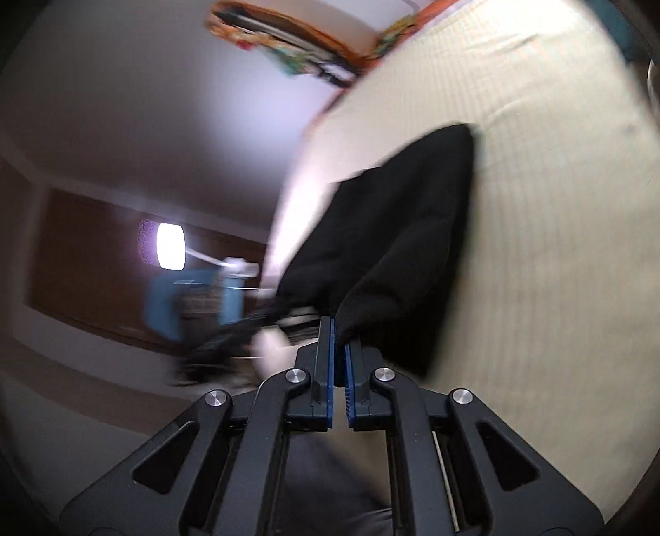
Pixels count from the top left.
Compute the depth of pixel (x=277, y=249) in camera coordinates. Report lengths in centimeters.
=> Around 51.6 cm.
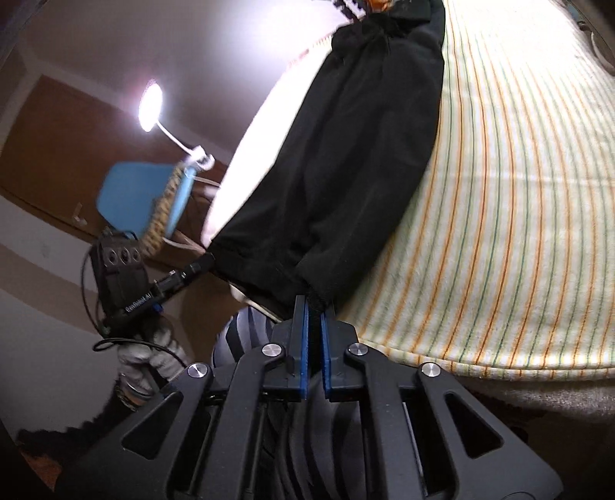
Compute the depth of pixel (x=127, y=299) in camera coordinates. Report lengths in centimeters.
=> Around 18.2 cm.
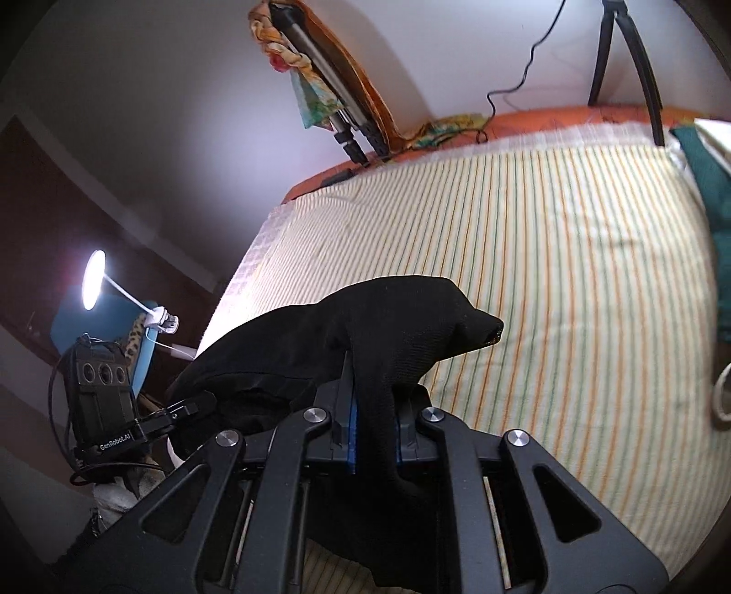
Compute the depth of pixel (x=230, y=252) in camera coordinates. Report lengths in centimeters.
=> Around 117.8 cm.
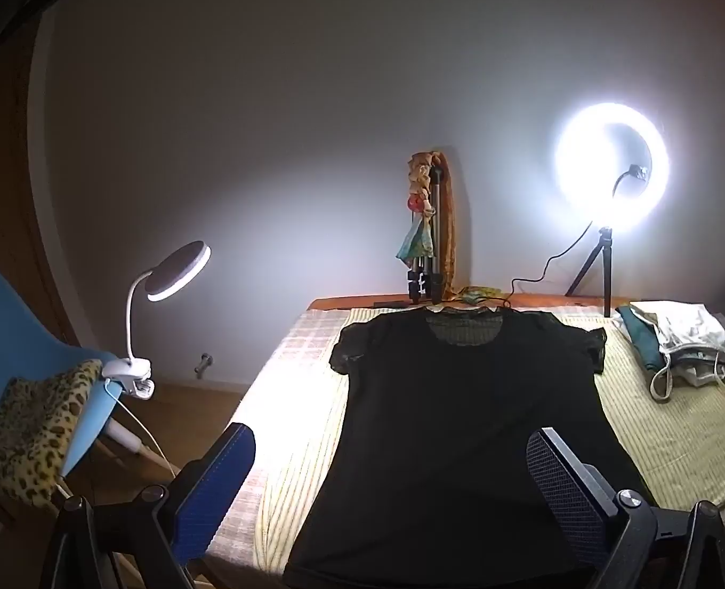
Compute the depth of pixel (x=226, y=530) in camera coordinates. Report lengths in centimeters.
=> Around 28.6 cm.
